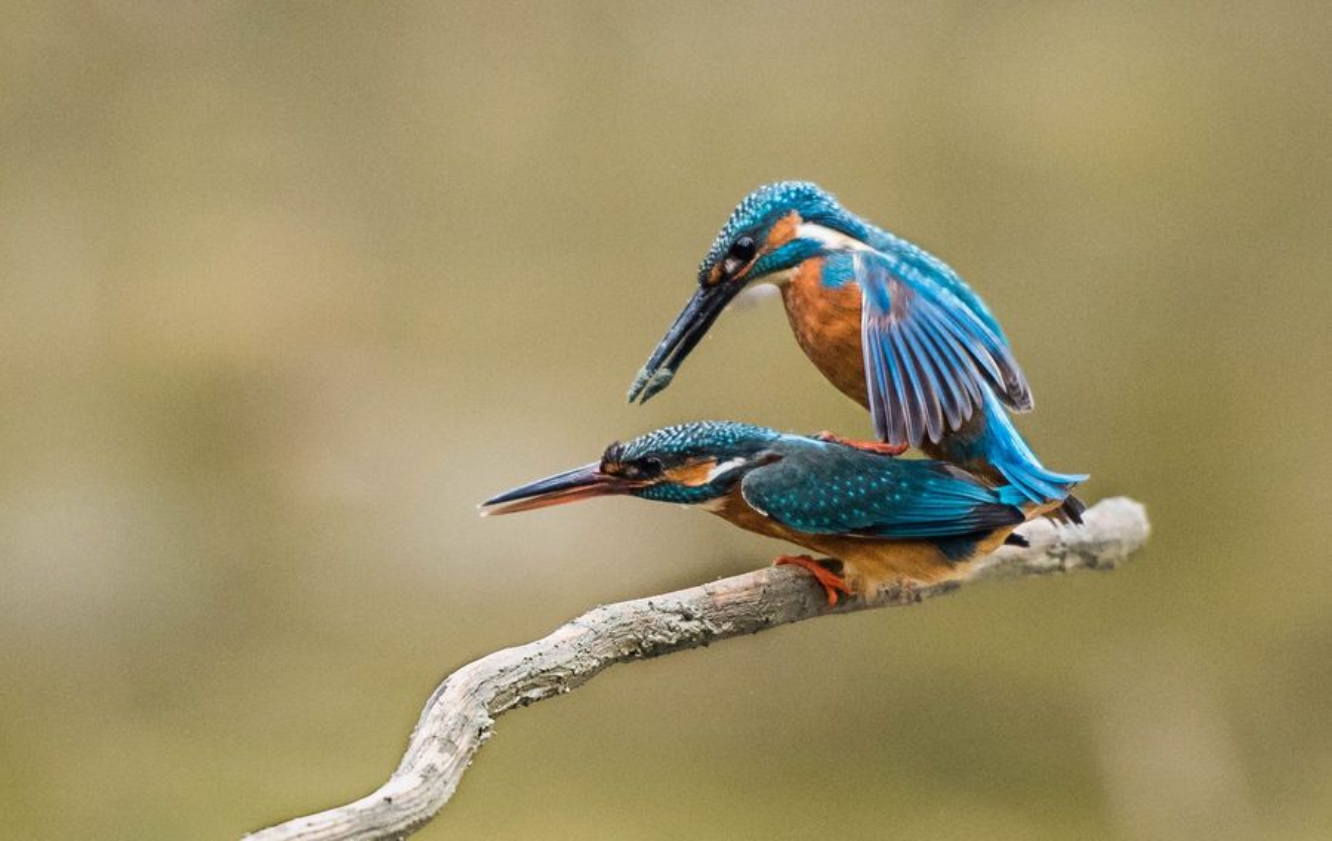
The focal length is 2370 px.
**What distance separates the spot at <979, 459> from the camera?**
It's 69.2cm away.

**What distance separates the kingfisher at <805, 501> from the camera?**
It's 67.1cm away.

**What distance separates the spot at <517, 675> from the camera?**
It's 62.9cm away.

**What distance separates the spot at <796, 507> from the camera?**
It's 67.1cm away.

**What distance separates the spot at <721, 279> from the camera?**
It's 64.8cm away.

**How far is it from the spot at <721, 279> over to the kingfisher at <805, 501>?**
Looks like 7.0cm.

